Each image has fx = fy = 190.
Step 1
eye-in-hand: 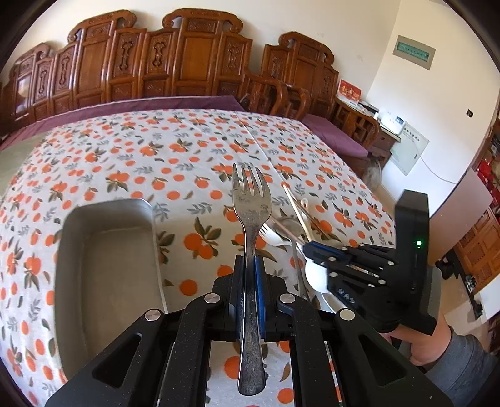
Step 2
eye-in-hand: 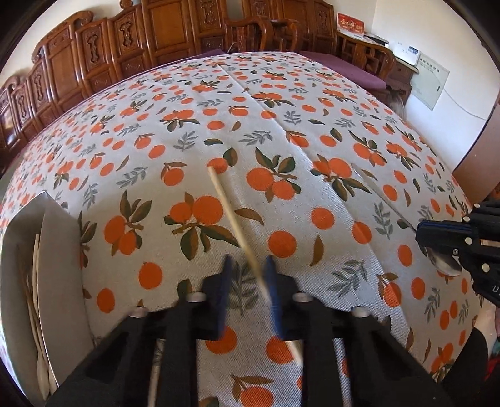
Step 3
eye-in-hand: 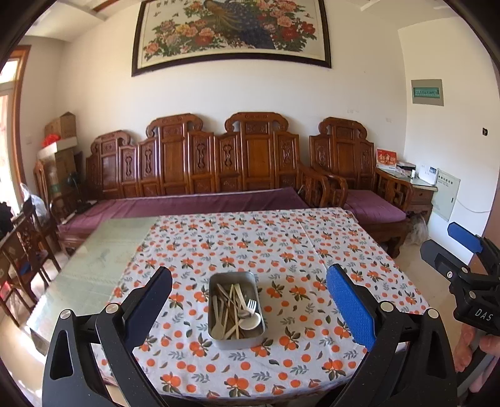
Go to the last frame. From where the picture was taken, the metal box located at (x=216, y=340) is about 0.324 m away.
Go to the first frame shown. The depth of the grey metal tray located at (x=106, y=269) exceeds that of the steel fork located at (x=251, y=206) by 0.024 m.
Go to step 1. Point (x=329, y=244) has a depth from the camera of 0.299 m.
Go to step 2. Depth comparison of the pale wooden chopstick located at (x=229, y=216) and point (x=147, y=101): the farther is point (x=147, y=101).
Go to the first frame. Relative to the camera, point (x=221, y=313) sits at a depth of 0.072 m.
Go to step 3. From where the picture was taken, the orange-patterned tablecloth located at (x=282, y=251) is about 0.681 m away.
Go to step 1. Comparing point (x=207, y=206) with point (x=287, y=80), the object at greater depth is point (x=287, y=80).
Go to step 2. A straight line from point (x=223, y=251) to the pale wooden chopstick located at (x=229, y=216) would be 0.028 m long.
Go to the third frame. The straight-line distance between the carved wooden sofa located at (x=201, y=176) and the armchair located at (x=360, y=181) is 1.454 m.
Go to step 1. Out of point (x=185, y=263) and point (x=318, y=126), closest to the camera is point (x=185, y=263).
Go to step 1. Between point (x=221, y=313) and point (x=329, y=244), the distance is 0.270 m.
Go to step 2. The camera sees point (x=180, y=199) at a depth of 0.157 m.
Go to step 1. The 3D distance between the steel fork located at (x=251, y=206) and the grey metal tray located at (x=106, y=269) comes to 0.192 m.
